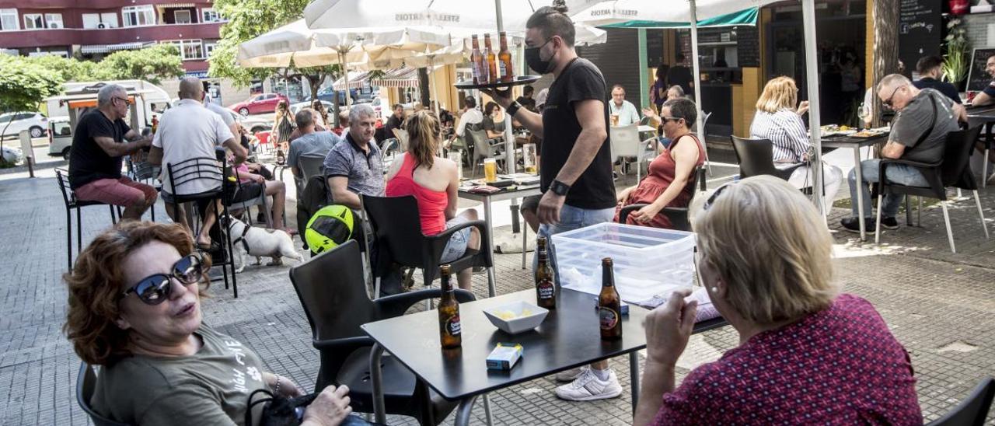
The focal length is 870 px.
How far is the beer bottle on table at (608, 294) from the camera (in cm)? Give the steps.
Endpoints: (609, 257), (609, 341)
Physical size ≈ 26.1 cm
Size in pixels = 341 − 257 = 84 px
Depth = focal length × physical size ÷ size in pixels = 870 × 26.1 ÷ 84 = 270.3 cm
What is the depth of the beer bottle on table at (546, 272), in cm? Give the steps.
Endpoints: (540, 236), (547, 309)
Physical size ≈ 26.1 cm
Size in pixels = √((547 − 540)² + (309 − 236)²) = 73 px
Depth = focal length × physical size ÷ size in pixels = 870 × 26.1 ÷ 73 = 311.1 cm
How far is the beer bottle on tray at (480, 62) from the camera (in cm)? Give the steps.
Endpoints: (476, 34), (481, 84)
Physical size ≈ 26.4 cm
Size in pixels = √((481 − 476)² + (84 − 34)²) = 50 px
Depth = focal length × physical size ÷ size in pixels = 870 × 26.4 ÷ 50 = 459.4 cm
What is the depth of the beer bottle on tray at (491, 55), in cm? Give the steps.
Endpoints: (486, 33), (494, 82)
Physical size ≈ 26.4 cm
Size in pixels = √((494 − 486)² + (82 − 33)²) = 50 px
Depth = focal length × physical size ÷ size in pixels = 870 × 26.4 ÷ 50 = 459.4 cm
